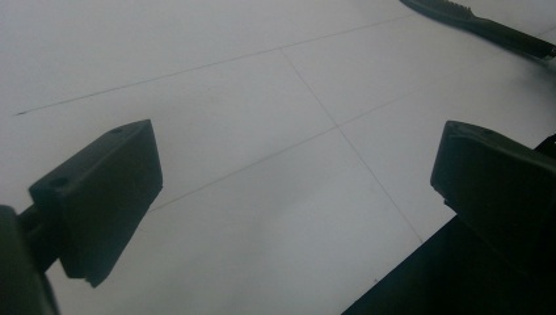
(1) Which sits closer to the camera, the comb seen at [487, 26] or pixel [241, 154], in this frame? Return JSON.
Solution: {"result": "pixel [241, 154]"}
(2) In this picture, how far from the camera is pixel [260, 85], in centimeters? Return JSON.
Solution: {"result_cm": 23.4}
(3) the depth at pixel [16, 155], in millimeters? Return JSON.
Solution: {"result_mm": 161}
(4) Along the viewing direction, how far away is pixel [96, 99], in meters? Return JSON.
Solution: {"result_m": 0.190}
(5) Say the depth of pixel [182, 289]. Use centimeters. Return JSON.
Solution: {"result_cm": 15.3}
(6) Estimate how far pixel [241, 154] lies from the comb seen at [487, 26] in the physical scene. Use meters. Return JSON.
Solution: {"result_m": 0.372}
